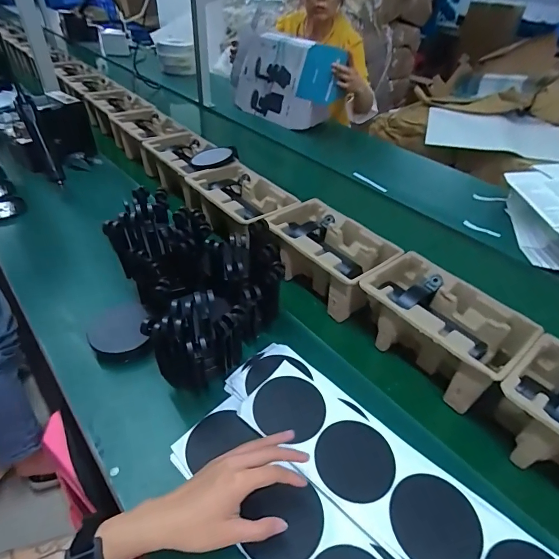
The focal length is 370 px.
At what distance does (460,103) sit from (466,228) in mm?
1480

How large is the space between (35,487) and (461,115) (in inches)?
96.04

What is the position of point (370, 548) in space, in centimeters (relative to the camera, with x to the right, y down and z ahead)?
(9.5, 28.1, 38.6)

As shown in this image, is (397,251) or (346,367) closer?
(346,367)

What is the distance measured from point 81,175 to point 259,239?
697mm

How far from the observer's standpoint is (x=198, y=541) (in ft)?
1.113

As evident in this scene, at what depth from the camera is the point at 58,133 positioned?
3.277ft

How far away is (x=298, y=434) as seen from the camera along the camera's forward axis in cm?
46.1

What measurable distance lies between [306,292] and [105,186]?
2.008 feet

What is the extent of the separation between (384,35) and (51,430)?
8.838 ft

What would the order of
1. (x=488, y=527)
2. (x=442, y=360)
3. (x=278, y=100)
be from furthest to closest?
1. (x=278, y=100)
2. (x=442, y=360)
3. (x=488, y=527)

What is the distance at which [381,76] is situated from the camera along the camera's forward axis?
8.000 feet

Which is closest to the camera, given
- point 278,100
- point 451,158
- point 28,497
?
point 28,497

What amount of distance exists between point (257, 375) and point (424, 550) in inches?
11.51

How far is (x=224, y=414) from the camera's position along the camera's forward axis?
19.44 inches

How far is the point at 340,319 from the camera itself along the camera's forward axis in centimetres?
64.2

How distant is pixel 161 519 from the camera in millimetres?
340

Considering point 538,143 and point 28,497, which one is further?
point 538,143

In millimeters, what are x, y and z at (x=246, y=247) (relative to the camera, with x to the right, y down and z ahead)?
(-48, -46, 533)

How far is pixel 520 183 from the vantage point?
0.956 meters

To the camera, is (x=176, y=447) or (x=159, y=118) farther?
(x=159, y=118)

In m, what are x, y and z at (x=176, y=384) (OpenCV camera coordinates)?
(-0.144, 0.148, 0.519)

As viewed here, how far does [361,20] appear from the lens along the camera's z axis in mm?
2175
